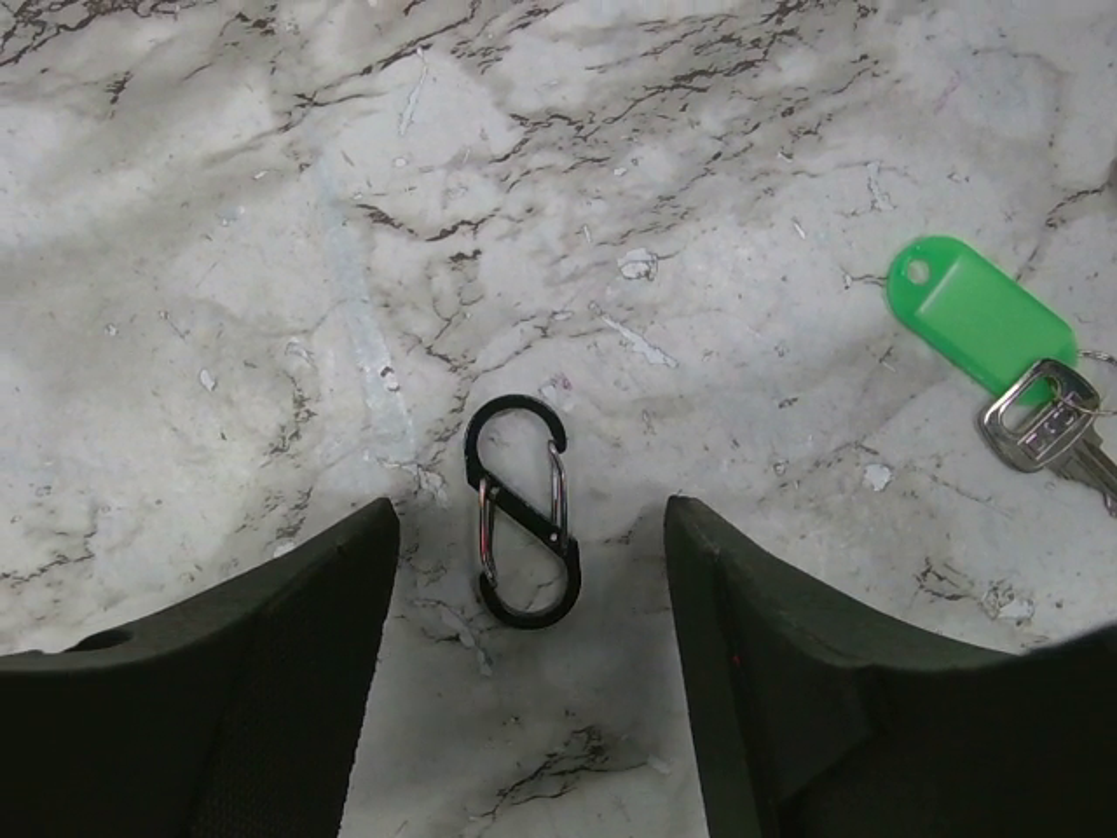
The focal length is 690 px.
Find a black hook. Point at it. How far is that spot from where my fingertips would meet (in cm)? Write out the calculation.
Where the fingertips would meet: at (531, 513), depth: about 14.9 cm
Black hook: at (498, 496), depth: about 15.2 cm
Forward = object depth - fingertip depth = 15.2 - 14.9 = 0.3 cm
Right of the fingertips: about -0.8 cm
Down from the fingertips: about -0.3 cm
Straight-line distance = sqrt(forward^2 + right^2 + down^2) = sqrt(0.3^2 + (-0.8)^2 + (-0.3)^2) = 0.9 cm
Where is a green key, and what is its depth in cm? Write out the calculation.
Pixel: (948, 292)
Edges: (899, 254), (1034, 362)
Span in pixels = sqrt((1034 - 899)^2 + (362 - 254)^2) = 173 px
Real span: about 3.9 cm
Depth = focal length * real span / span in pixels = 690 * 3.9 / 173 = 15.6 cm
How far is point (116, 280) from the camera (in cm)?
15.0
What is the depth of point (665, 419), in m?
0.155
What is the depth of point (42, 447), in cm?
15.0
